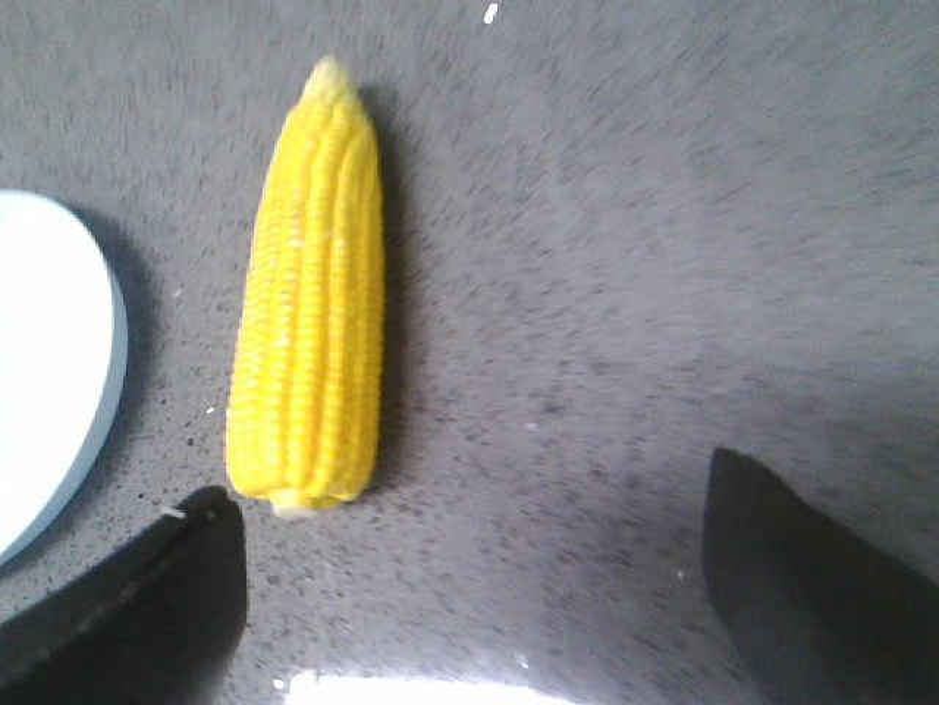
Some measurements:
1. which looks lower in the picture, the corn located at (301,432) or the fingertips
the fingertips
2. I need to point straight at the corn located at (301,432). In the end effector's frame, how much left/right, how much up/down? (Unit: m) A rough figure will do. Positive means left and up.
0.05, -0.04
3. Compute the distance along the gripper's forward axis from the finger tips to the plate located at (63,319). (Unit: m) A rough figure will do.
0.21
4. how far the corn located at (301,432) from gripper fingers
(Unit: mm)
121
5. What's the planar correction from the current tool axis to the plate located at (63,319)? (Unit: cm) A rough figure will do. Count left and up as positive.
18, -4
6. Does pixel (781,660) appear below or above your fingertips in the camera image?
below
